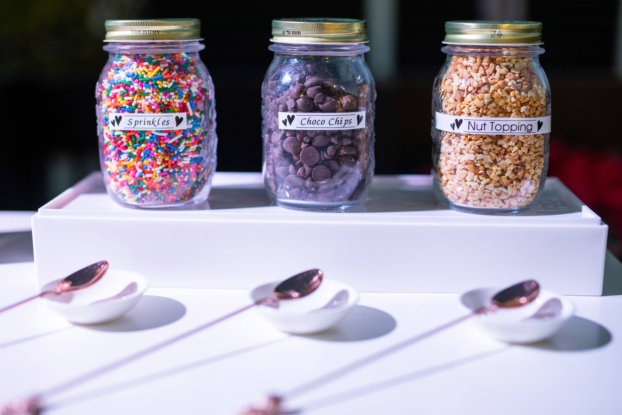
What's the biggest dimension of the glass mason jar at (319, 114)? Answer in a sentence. That's around 132 mm.
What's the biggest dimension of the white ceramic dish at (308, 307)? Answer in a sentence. That's around 62 mm.
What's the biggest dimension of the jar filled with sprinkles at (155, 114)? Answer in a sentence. That's around 130 mm.
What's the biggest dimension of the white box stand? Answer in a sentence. That's around 397 mm.
